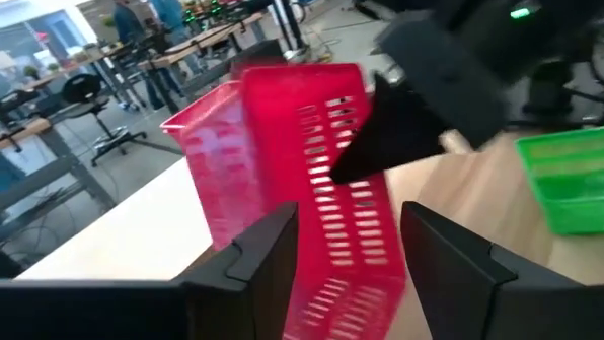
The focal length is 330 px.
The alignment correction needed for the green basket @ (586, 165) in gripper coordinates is 293 mm to the right and 81 mm down.
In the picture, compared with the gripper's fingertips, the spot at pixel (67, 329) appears lower.
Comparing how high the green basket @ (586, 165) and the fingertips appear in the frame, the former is higher.
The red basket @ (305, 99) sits 106 mm from the gripper's fingertips.
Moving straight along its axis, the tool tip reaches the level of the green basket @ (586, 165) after 259 mm.
